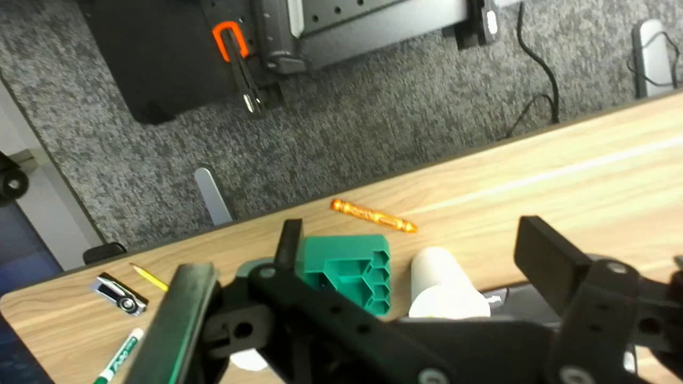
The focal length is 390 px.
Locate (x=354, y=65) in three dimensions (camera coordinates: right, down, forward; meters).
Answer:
(0.046, -0.453, 1.378)

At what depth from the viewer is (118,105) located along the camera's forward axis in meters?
1.551

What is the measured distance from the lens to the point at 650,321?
4.48 inches

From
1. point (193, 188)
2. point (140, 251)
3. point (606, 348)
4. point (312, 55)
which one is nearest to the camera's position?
point (606, 348)

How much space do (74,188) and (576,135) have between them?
1890mm

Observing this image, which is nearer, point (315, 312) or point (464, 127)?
point (315, 312)

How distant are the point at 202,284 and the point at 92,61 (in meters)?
1.762

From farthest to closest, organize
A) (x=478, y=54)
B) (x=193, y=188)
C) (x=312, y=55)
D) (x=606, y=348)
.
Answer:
(x=193, y=188) → (x=478, y=54) → (x=312, y=55) → (x=606, y=348)

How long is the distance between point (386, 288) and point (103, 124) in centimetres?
153.0

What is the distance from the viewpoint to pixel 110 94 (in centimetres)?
154.1

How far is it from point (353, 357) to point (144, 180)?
177.4cm

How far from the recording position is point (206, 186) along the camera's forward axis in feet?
5.191

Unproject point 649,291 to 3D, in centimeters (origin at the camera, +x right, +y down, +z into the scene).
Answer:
(9.0, 2.8, 11.4)

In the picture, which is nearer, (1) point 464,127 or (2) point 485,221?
(2) point 485,221

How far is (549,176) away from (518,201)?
1.81 inches

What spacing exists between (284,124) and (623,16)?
1184mm

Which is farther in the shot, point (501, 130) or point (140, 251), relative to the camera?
point (501, 130)

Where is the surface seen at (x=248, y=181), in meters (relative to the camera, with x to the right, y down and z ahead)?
(-0.373, -0.051, 1.580)

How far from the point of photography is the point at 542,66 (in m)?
1.330

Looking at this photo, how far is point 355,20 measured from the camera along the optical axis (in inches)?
18.56

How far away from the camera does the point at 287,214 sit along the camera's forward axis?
53.9 centimetres

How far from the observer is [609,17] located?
1.260 meters

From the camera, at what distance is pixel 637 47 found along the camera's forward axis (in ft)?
4.146
